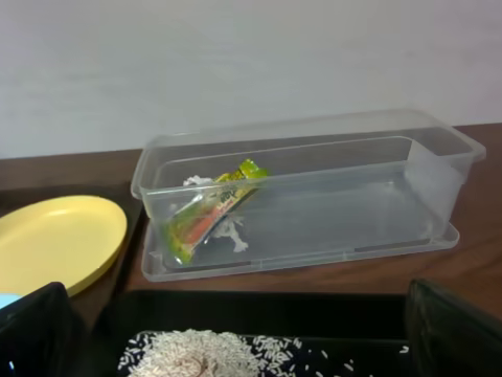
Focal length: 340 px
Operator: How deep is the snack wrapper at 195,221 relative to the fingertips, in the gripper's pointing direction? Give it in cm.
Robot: Approximately 22.0 cm.
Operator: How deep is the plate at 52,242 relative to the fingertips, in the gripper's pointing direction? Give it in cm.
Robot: Approximately 26.1 cm.
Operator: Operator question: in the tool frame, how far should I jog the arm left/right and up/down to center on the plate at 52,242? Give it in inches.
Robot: 8.3 in left; 6.0 in down.
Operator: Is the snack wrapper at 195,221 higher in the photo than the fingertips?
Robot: Yes.
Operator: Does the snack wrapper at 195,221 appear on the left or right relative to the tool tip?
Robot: Left.
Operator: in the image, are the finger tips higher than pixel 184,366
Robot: Yes.
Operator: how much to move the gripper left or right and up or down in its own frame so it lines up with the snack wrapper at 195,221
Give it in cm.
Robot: 3.6 cm left; 9.9 cm down.
